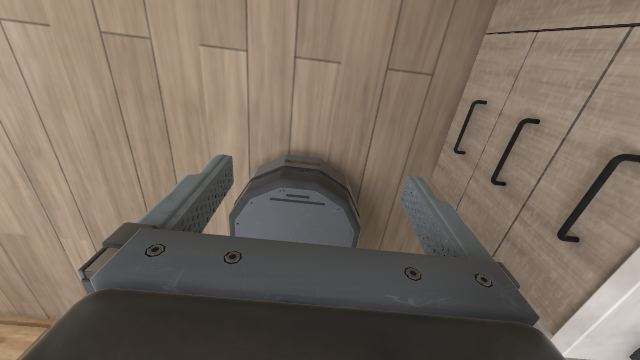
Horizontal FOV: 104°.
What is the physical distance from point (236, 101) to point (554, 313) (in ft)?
3.547

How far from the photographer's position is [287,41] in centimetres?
88.2

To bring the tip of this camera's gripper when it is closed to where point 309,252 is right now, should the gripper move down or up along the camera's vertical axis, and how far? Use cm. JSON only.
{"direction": "down", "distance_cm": 2.2}

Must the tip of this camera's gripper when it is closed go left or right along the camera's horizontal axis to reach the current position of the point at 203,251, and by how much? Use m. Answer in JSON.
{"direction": "left", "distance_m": 0.032}

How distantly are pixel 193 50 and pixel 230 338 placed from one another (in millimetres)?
1076

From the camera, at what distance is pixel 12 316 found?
5.461 feet

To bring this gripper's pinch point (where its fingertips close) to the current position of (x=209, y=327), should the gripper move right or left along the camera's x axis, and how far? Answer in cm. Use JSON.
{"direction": "left", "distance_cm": 2.2}

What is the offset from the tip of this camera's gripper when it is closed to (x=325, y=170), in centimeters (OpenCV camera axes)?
(2.2, -3.7, 82.3)

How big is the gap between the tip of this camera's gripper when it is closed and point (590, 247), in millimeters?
547

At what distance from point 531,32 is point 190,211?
834 mm

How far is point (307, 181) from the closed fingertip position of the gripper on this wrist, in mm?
707

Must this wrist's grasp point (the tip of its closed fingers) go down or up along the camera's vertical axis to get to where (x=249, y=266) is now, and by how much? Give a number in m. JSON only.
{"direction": "down", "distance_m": 0.024}

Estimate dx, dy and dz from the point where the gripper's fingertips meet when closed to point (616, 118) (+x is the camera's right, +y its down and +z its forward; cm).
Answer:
(48.8, -10.0, 24.9)

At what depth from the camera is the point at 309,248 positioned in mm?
75

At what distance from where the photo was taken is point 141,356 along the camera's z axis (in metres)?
0.045

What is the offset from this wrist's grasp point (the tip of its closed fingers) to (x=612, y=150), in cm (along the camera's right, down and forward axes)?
(48.2, -4.8, 25.0)

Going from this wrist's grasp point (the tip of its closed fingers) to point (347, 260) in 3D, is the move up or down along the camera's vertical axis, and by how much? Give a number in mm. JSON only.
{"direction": "down", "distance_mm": 24}

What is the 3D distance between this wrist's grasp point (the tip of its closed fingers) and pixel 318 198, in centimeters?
72.4

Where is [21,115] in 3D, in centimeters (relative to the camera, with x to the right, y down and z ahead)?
(-121.4, -26.2, 102.1)

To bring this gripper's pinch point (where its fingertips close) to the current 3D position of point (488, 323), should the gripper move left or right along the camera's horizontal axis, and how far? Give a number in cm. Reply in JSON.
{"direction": "right", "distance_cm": 4.1}
